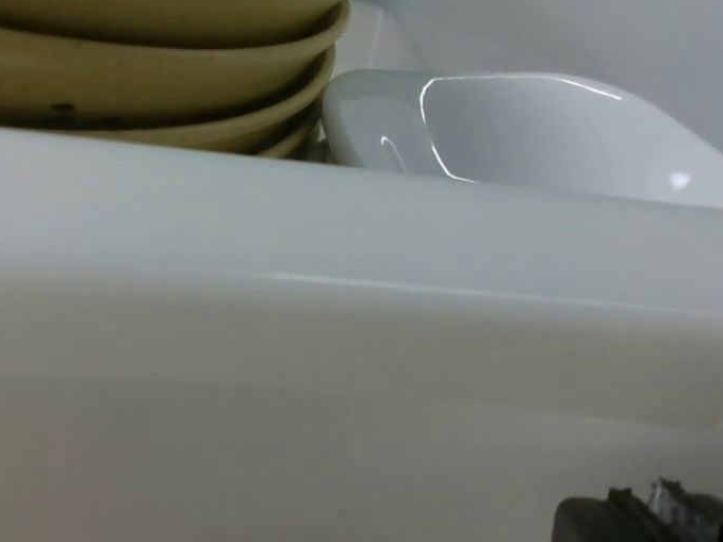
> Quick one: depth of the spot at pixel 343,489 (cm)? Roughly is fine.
18 centimeters
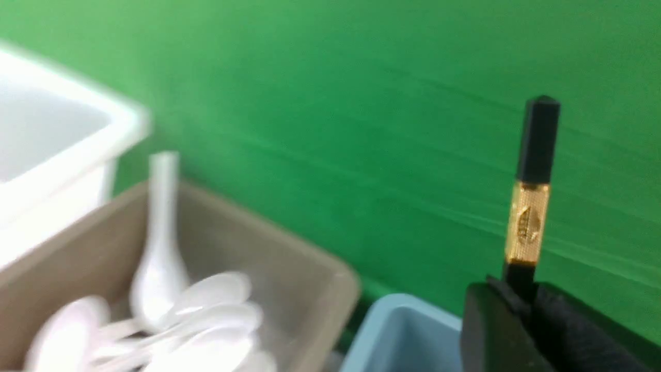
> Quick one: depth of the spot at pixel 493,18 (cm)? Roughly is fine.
30 centimeters
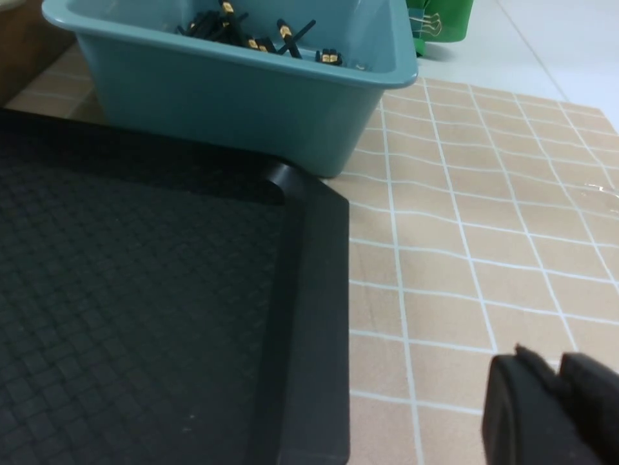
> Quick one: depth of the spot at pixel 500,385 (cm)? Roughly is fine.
10 centimeters
